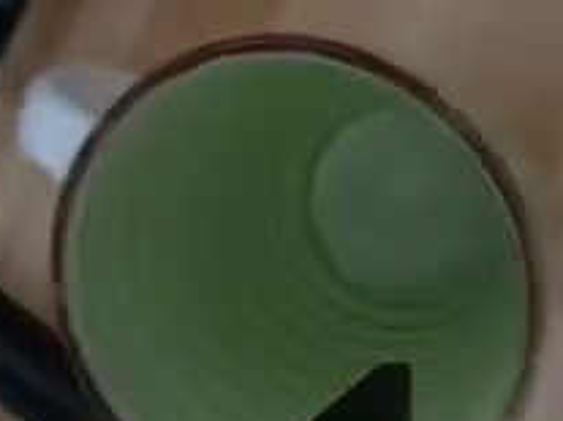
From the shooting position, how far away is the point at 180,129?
0.545 feet

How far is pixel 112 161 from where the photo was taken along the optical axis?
16.1 centimetres

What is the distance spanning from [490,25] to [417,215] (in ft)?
0.18

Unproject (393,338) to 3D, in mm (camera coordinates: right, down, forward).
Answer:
(31, 36, 243)

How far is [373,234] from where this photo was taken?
25.2 cm

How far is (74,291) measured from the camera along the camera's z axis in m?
0.17

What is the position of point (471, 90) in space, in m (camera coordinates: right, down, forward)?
(0.052, -0.032, 0.236)

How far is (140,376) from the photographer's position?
174 mm

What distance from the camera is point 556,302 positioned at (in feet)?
0.78

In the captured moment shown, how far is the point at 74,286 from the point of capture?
16.8 centimetres

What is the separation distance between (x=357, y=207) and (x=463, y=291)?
39mm

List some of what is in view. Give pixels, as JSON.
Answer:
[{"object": "green mug", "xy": [292, 264]}]

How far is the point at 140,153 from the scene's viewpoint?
16.3 centimetres
